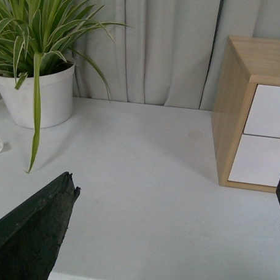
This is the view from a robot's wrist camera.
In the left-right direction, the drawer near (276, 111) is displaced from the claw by 17.8 centimetres right.
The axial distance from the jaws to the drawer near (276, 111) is 25.1 centimetres.
